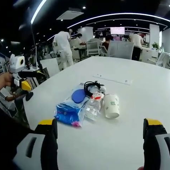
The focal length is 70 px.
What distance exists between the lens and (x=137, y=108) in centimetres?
26.6

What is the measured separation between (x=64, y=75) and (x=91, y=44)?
2392 mm

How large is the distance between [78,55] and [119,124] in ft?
13.808

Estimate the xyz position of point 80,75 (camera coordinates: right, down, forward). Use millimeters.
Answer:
(-43, -85, 659)

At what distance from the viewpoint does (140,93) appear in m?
0.333

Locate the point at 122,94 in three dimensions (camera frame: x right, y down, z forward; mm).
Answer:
(201, 53, 364)

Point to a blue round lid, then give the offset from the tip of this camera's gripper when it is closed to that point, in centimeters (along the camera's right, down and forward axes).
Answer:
[79,95], offset (-6.6, -0.2, 29.2)

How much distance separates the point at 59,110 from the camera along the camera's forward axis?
32.2 centimetres

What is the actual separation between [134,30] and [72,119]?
6084 millimetres

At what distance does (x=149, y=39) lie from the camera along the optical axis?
111.22 inches

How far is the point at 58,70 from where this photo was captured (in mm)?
2284

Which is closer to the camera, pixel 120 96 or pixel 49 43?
pixel 120 96

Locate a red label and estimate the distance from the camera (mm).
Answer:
(97, 97), 310 mm

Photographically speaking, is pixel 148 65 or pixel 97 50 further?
pixel 97 50

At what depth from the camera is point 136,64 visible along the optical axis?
27.30 inches

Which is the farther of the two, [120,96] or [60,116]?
[120,96]

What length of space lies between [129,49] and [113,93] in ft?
2.858

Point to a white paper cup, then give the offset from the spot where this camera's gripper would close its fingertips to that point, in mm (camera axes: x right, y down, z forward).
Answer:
(112,105), offset (64, 19, 132)

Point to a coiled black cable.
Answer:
(91, 84)

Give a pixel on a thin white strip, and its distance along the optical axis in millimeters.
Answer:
[112,79], 506 millimeters

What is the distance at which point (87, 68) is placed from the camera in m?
0.757

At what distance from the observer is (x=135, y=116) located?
0.792 feet

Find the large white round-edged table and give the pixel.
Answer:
[163, 95]
